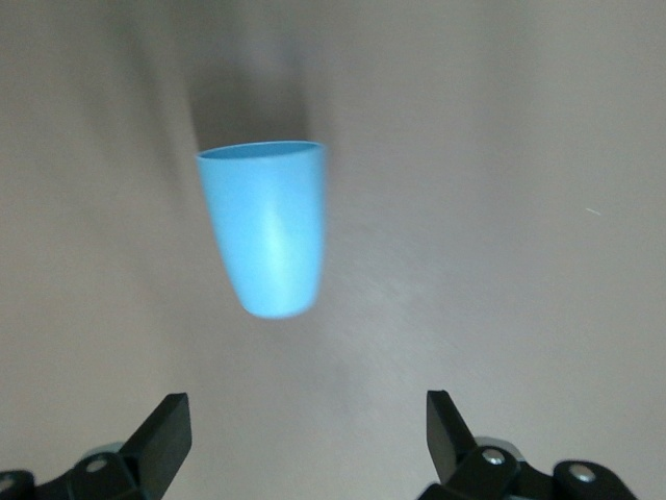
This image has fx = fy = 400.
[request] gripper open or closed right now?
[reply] The gripper is open, with its two fingers spread well apart.
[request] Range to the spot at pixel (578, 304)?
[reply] 33.1 centimeters.
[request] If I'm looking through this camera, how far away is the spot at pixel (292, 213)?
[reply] 22.1 centimeters.
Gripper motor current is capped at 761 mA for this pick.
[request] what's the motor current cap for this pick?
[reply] 761 mA
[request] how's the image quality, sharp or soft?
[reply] It's a bit soft and blurry, especially toward the top of the frame.
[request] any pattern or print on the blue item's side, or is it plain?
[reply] plain, no print
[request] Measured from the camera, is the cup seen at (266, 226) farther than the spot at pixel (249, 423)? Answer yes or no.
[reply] No.
